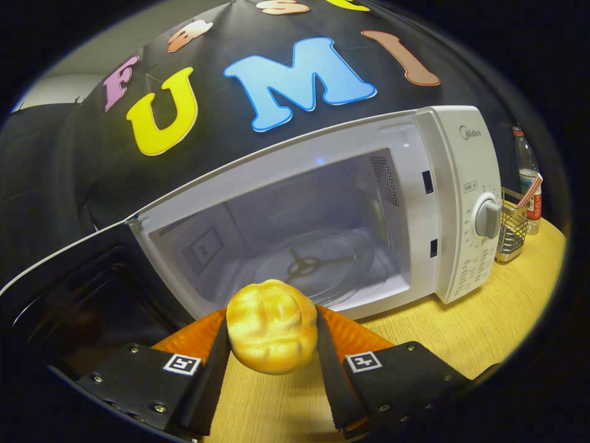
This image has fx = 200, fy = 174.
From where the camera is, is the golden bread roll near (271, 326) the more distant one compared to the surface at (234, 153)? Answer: no
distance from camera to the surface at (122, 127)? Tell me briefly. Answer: The surface at (122, 127) sits about 17.5 in away.
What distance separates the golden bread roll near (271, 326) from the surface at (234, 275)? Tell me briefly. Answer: About 9.3 in.
